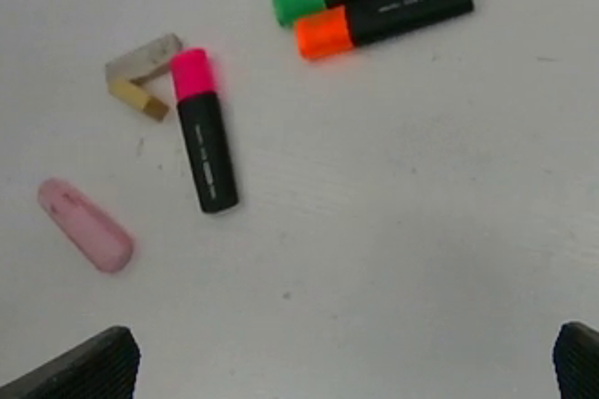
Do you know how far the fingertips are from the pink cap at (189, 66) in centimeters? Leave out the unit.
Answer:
33.4
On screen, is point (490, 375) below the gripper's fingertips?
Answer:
yes
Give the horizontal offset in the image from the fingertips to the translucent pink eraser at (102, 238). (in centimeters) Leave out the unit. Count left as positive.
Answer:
15.4
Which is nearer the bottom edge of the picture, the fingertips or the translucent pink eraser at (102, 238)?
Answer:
the fingertips
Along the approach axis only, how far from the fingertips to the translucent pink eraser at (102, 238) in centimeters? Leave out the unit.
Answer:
20.3
